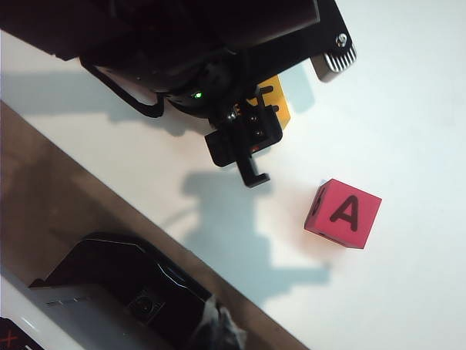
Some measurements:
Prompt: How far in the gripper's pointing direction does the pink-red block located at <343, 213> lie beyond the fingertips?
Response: Counting only the direction the gripper points, the pink-red block located at <343, 213> is ahead of the jaw tips by 20.2 centimeters.

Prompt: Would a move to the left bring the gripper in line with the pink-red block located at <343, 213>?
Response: No

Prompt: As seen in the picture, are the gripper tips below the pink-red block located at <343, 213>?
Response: Yes.

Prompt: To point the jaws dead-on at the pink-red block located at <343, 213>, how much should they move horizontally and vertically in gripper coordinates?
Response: The sideways and vertical offset from the gripper's axis to the pink-red block located at <343, 213> is 9.0 centimeters right and 11.2 centimeters down.

